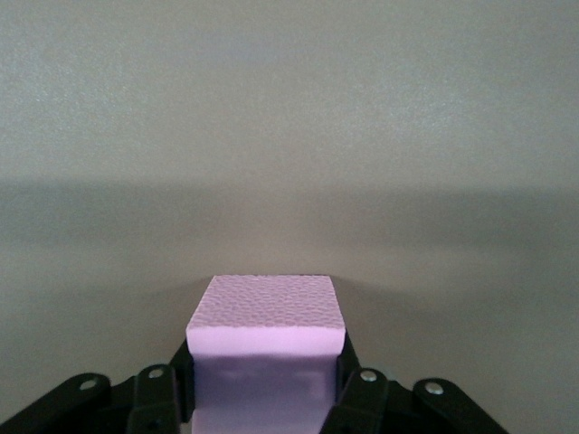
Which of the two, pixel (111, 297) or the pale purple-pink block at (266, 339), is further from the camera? pixel (111, 297)
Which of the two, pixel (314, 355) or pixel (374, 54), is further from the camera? pixel (374, 54)
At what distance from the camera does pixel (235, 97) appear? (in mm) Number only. 162
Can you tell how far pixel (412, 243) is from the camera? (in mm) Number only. 179
